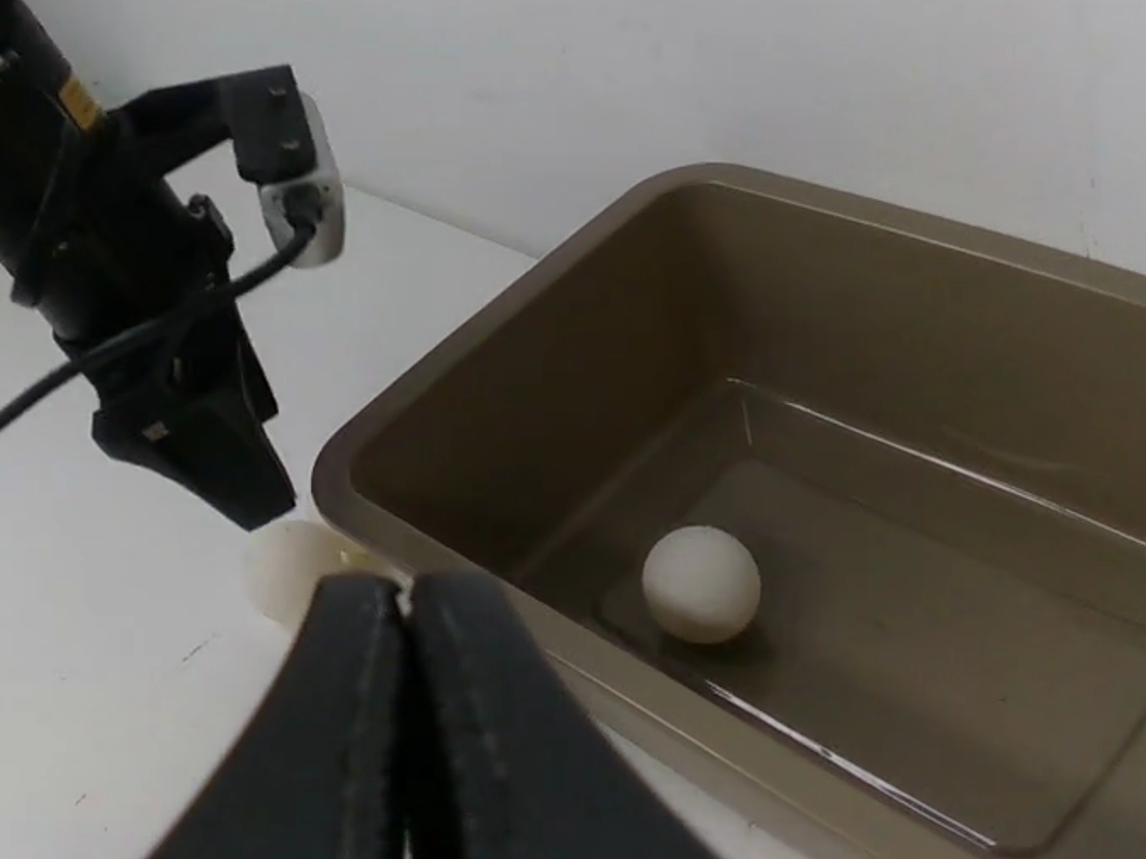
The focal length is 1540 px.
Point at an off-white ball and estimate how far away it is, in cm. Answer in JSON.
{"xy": [699, 574], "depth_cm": 53.8}
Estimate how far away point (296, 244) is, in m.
0.515
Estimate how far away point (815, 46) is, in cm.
57.0
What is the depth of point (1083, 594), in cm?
53.9
